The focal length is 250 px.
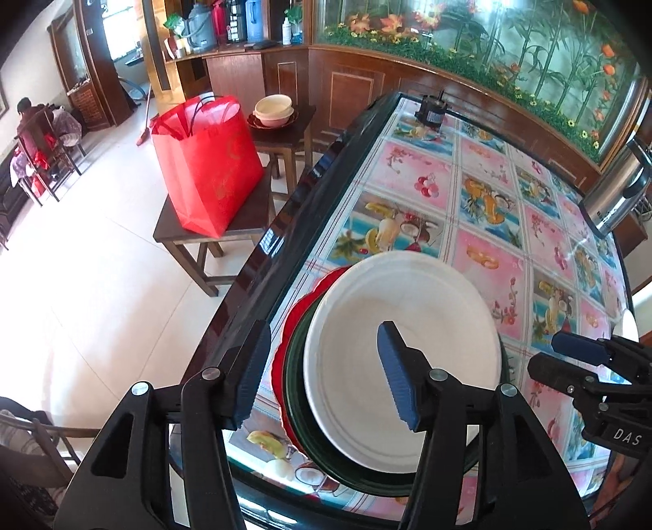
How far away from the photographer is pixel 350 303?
157 mm

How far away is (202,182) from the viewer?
1.480 ft

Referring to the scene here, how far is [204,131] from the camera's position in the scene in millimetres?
366

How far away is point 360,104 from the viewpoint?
113.9 cm

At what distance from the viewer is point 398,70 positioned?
89.0 centimetres

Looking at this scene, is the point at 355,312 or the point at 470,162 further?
the point at 470,162

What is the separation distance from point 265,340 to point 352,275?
6.9cm

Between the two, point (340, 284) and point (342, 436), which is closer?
point (342, 436)

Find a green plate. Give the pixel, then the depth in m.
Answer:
(298, 391), 0.137 m

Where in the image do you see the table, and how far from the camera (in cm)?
(485, 228), 30.9 cm

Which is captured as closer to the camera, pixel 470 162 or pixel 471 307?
pixel 471 307

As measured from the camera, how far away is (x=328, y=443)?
0.119 metres

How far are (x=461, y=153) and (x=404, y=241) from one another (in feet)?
0.925

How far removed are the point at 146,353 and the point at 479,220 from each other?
1.230 metres

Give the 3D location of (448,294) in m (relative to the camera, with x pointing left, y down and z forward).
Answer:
(-0.096, 0.021, 0.174)

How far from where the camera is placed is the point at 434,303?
0.179m

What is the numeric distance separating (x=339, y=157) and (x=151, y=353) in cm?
107.2

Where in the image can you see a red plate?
[304, 304]

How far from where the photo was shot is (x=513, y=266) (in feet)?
0.919

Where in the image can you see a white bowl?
(353, 360)

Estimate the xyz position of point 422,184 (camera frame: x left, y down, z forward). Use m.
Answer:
(-0.151, -0.125, 0.346)
